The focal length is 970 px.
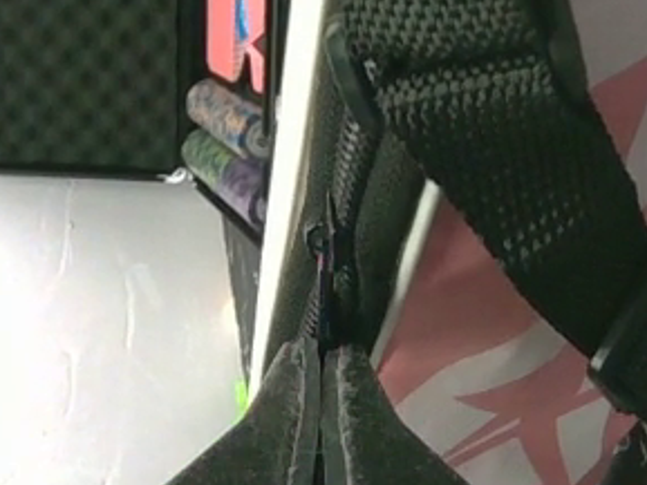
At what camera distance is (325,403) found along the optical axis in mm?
113

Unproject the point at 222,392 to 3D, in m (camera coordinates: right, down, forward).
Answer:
(-0.096, 0.143, 0.928)

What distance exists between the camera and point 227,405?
927mm

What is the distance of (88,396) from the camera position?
88.3 cm

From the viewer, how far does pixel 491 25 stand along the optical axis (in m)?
0.139

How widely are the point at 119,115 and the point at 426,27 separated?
732mm

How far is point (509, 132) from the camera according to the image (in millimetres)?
144

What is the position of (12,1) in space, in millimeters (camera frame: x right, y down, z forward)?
(-258, -201, 804)

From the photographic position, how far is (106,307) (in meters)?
0.903

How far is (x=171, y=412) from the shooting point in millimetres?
907

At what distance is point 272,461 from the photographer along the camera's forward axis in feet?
0.309

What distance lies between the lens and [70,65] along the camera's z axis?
2.713 feet

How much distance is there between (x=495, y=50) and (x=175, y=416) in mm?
808

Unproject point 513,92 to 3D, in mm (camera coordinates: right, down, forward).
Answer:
(28, -22, 141)
